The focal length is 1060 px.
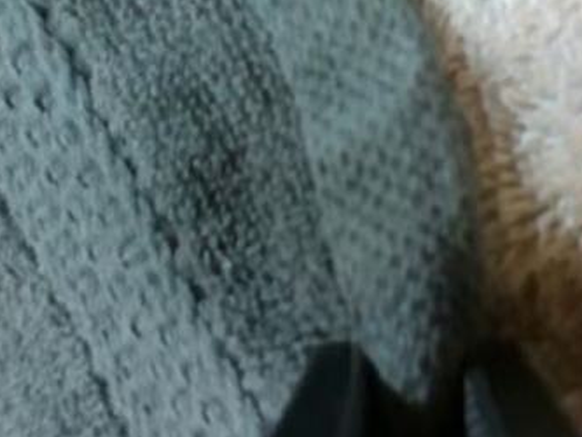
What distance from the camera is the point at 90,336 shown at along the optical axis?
150 mm

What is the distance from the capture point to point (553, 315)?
11.7cm

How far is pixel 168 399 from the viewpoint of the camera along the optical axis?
0.472 feet

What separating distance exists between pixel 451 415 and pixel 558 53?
0.128 feet

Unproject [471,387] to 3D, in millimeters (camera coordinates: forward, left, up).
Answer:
(98, -17, -16)

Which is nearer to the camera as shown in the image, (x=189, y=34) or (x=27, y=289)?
(x=189, y=34)

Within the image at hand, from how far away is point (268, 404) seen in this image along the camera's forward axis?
132mm

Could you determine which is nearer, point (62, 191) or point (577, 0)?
point (577, 0)

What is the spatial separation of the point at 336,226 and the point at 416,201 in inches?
0.42

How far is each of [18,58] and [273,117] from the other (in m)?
0.041

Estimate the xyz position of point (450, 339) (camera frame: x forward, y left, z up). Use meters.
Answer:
(0.109, -0.016, -0.013)

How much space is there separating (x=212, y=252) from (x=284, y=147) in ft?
0.060

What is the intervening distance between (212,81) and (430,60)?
2.8cm

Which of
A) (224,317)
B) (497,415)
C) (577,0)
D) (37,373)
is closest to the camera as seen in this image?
(497,415)

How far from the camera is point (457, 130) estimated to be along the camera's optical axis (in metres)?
0.111

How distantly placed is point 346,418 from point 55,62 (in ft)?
0.238

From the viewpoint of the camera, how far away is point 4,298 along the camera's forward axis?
0.160 meters

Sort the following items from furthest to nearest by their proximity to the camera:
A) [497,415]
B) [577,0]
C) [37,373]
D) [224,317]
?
[37,373]
[224,317]
[577,0]
[497,415]

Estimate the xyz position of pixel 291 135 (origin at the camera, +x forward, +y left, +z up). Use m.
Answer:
(0.119, 0.000, 0.009)

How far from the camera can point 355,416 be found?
8.9cm

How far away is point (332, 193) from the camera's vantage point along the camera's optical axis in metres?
0.116

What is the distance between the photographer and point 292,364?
0.128 meters

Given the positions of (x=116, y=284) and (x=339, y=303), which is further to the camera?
(x=116, y=284)
